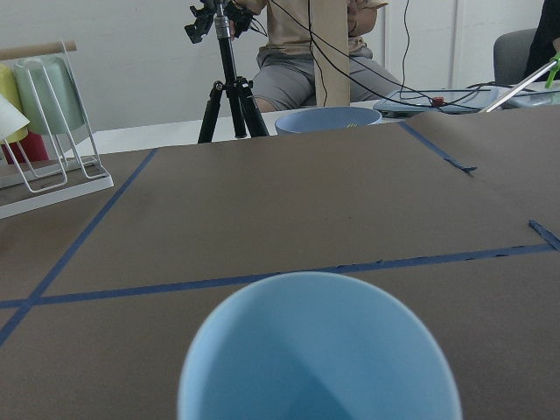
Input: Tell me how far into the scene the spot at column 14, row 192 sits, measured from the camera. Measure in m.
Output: 0.531
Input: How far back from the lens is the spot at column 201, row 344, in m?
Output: 0.157
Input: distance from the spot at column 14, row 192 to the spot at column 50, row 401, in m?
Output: 0.401
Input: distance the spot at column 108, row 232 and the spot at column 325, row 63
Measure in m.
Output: 0.935
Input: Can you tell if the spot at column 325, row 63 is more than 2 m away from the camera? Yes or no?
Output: no
